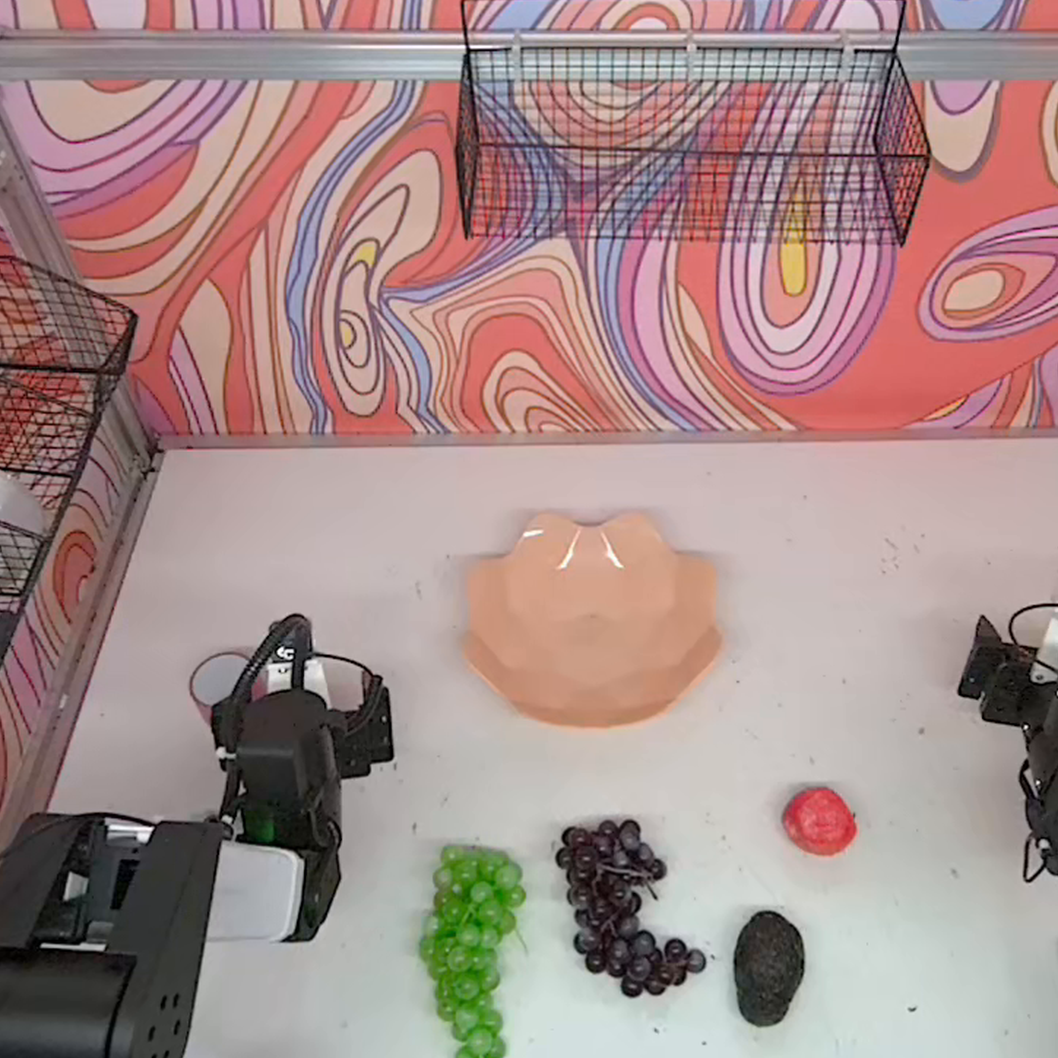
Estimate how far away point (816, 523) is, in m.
1.15
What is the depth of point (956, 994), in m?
0.85
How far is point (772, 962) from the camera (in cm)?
81.2
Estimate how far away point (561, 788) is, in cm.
98.8
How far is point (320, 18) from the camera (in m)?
0.92
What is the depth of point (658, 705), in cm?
97.4
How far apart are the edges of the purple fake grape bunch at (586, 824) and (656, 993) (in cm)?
13.8
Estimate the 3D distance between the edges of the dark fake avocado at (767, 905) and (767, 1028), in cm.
8.8
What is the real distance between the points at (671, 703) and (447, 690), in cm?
22.7
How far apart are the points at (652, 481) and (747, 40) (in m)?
0.50
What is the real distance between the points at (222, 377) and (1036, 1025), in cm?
101.9
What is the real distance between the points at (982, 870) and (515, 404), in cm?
69.4
